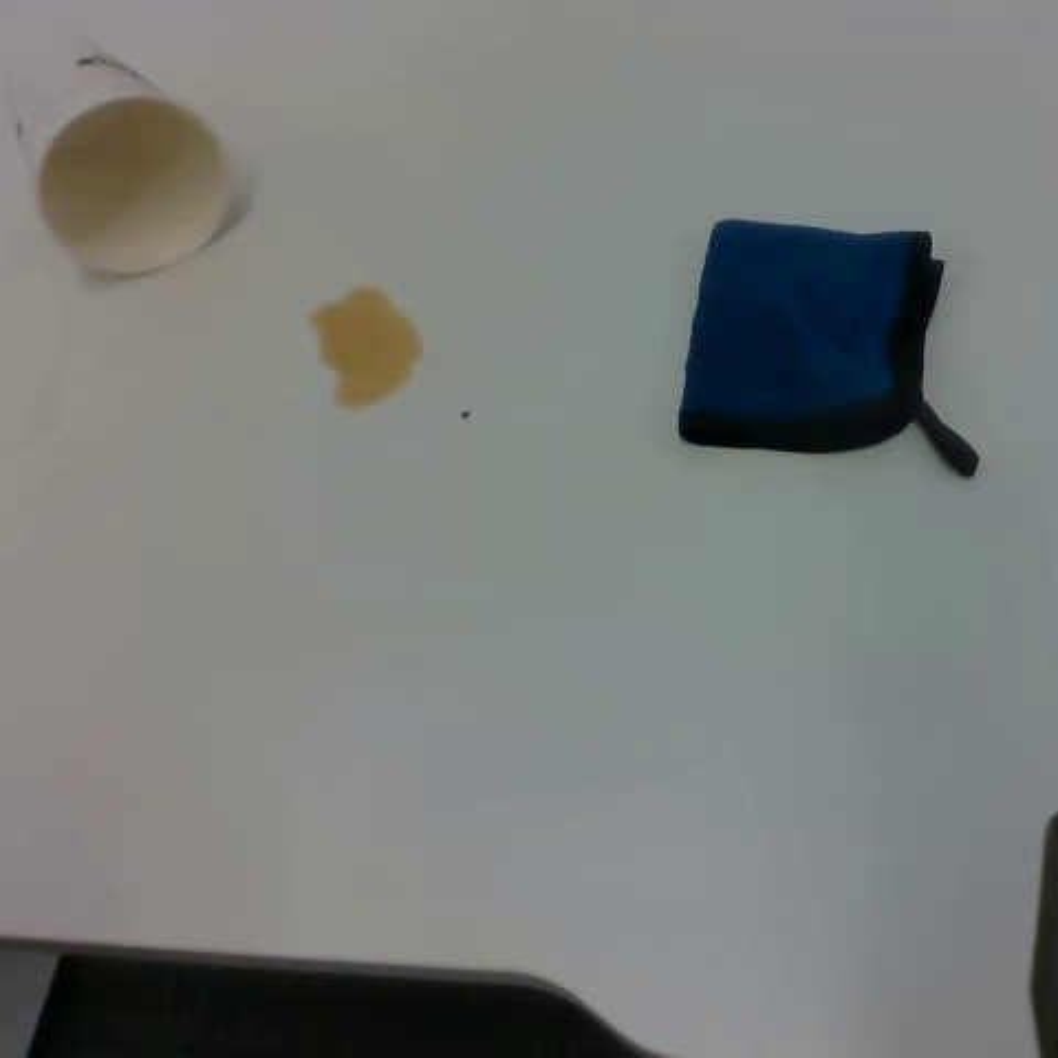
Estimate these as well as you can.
1. Trimming one side off the image so that the cup is cut out, which side goes, the right or left?
1. left
2. right
1. left
2. Scanning the image right to left, which of the cup or the rag would the arm reach last?
1. the rag
2. the cup
2. the cup
3. An arrow drawn on the photo from the rag to the stain points which way horizontally, left or right?
1. right
2. left
2. left
4. If the photo is revealed on screen with an upward wipe, which of the stain or the cup shows up first?
1. the stain
2. the cup
1. the stain
5. Sorting the cup and the stain by pixel row counted from the top, largest first, which ends up first in the list: the stain or the cup?
1. the cup
2. the stain
2. the stain
